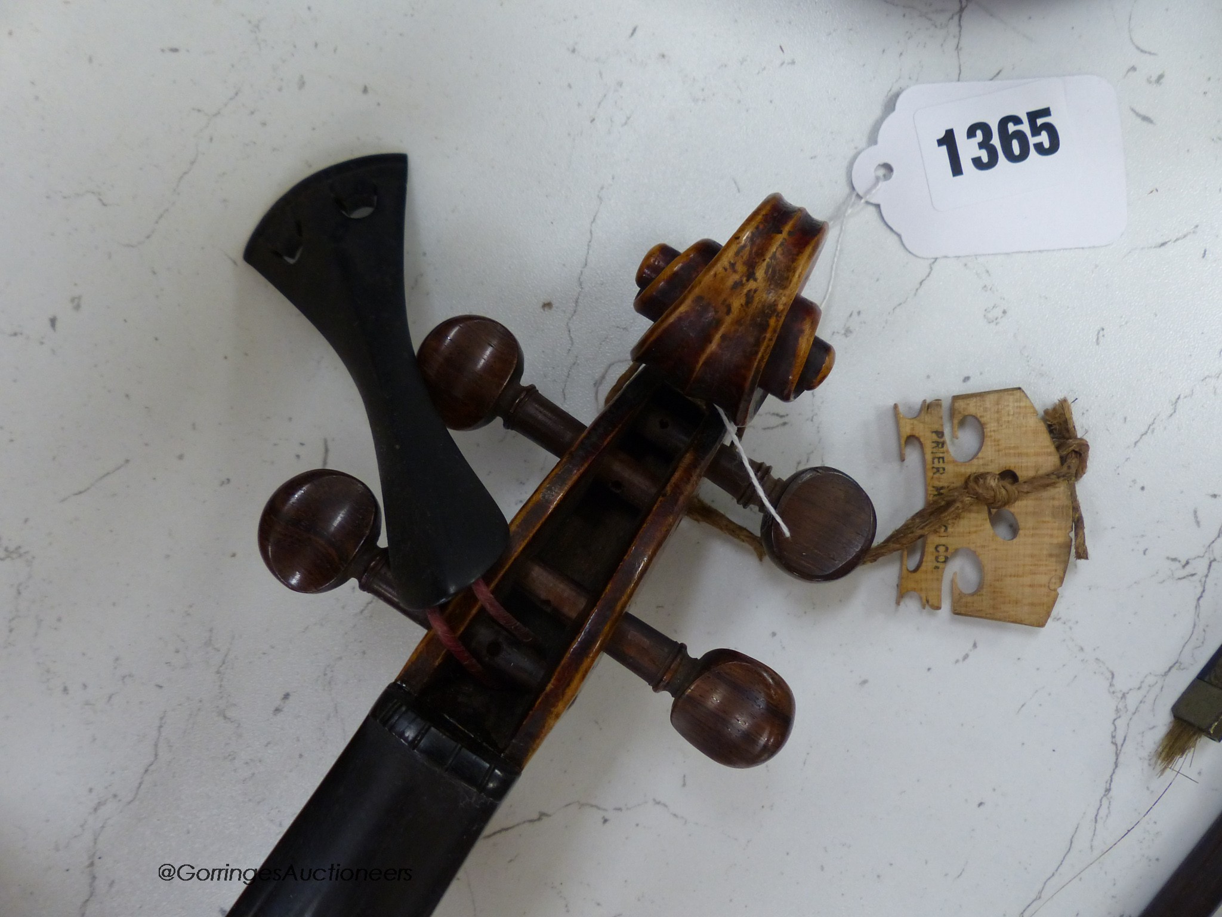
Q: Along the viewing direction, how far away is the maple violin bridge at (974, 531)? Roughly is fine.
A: 16cm
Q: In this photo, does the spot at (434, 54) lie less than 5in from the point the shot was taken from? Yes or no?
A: No
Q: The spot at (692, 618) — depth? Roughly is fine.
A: 17cm
